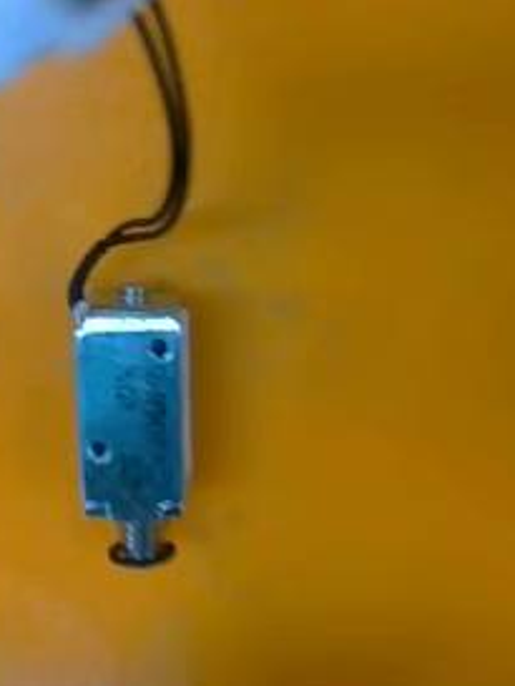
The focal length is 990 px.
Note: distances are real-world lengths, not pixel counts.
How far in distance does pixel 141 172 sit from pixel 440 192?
3.0 centimetres

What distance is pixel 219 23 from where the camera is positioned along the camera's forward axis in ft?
0.313

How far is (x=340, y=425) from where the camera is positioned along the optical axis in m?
0.106

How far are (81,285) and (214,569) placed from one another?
0.115ft

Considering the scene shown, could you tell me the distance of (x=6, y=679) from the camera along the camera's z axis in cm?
11.5

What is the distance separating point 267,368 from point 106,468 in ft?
0.065

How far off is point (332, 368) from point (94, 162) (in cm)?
3.3

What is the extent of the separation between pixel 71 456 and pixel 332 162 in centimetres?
4.2

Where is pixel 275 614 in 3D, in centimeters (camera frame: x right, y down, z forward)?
(0.2, 3.1, 11.3)

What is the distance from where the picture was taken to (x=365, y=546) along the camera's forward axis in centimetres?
11.0

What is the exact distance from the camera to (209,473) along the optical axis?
4.26 inches

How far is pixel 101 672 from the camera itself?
11.5cm

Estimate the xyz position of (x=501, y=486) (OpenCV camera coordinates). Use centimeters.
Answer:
(2.7, 1.6, 10.8)

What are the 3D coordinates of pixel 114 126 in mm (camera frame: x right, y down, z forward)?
(-14, -22, 98)

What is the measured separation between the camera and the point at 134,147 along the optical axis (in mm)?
99

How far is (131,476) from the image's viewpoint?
100mm

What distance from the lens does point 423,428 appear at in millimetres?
106

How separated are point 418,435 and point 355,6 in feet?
0.147
